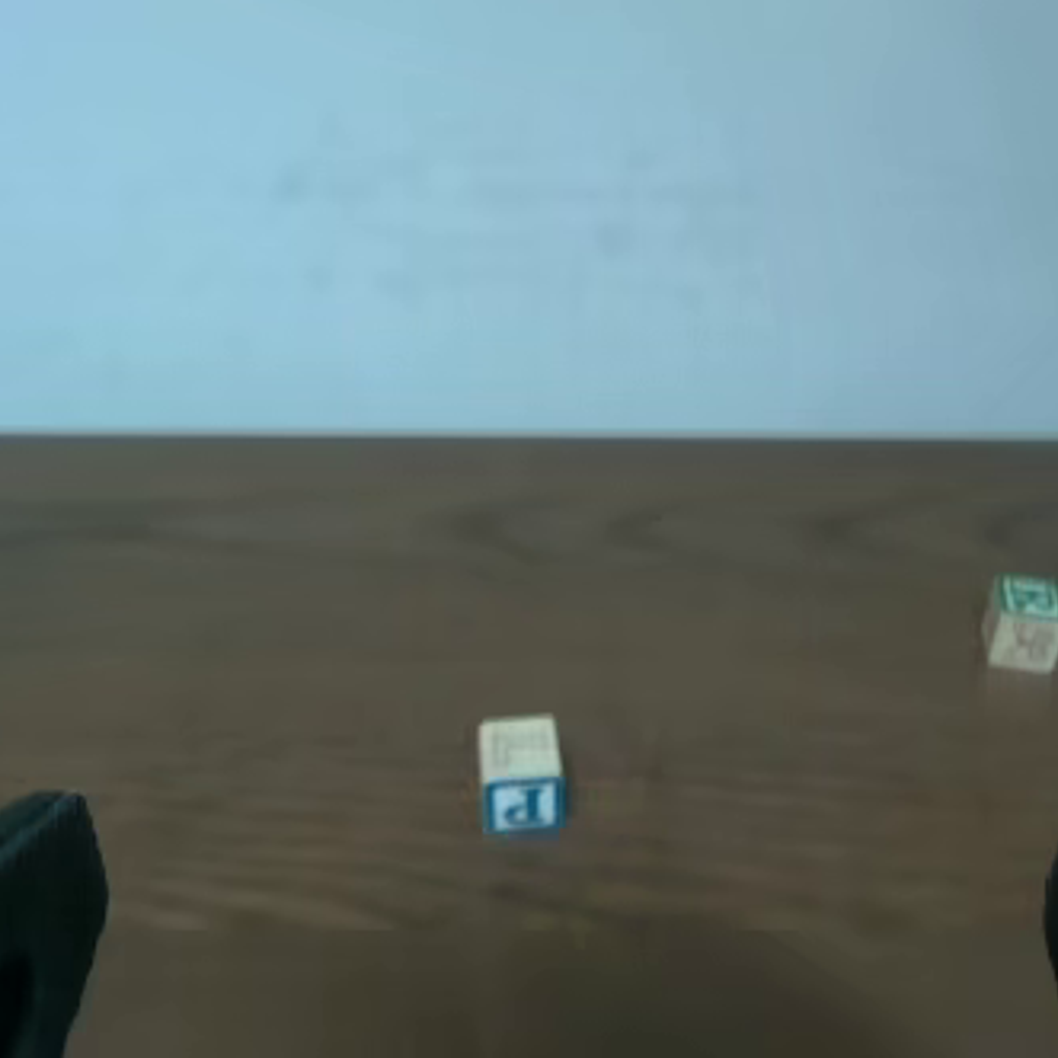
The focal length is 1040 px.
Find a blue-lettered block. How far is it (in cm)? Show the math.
Pixel: (519, 739)
Opposite edges: (517, 717), (526, 829)
Apparent span = √((526 - 517)² + (829 - 717)²) = 112 px
Physical span ≈ 4.2 cm
Distance = focal length × physical span / apparent span = 1040 × 4.2 / 112 = 39.0 cm
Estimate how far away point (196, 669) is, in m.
0.476
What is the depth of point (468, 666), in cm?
47.9
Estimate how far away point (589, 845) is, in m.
0.393
